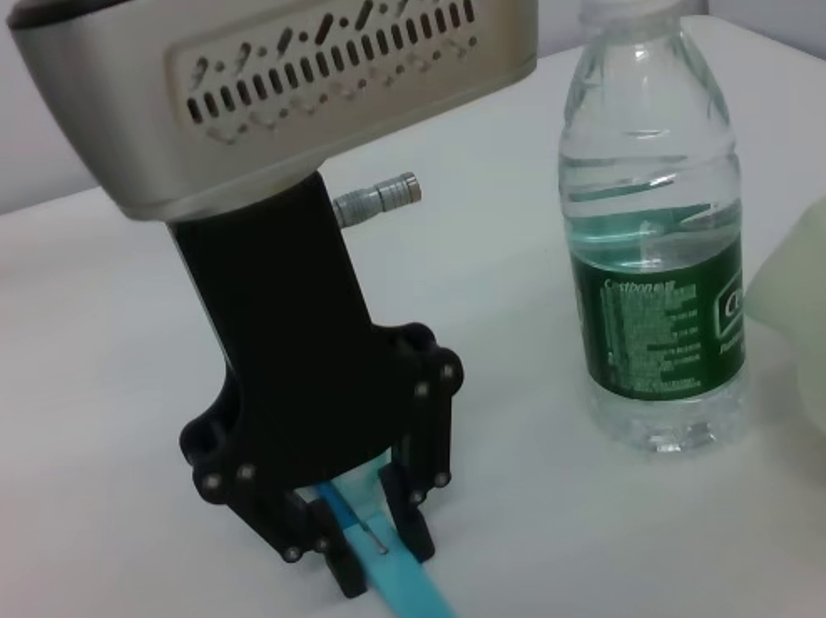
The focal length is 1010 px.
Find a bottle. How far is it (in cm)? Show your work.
Position in the image: (651, 172)
Edges: (562, 195), (739, 190)
Size in pixels = √((739 - 562)² + (195 - 190)²) = 177 px
Physical size ≈ 5.7 cm
Depth = focal length · physical size / size in pixels = 1010 · 5.7 / 177 = 32.5 cm
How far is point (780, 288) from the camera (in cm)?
36.7
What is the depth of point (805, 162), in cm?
55.2
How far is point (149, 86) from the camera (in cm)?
20.3
